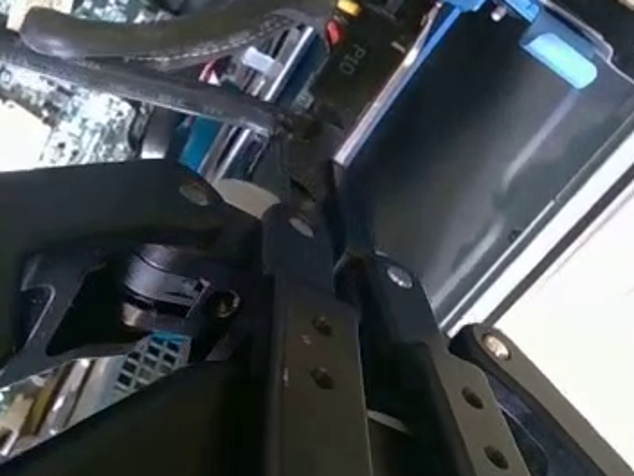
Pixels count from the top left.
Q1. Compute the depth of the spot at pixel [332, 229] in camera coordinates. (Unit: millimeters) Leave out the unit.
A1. 130

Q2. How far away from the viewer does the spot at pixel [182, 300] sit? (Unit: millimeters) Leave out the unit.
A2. 106

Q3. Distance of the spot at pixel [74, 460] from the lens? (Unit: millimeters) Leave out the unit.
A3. 67

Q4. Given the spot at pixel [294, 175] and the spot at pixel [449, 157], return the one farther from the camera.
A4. spot at pixel [449, 157]

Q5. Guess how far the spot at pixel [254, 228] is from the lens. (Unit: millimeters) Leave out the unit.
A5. 117

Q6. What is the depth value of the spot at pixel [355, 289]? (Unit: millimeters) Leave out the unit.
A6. 122

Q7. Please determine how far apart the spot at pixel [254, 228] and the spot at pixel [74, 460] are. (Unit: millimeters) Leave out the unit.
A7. 56

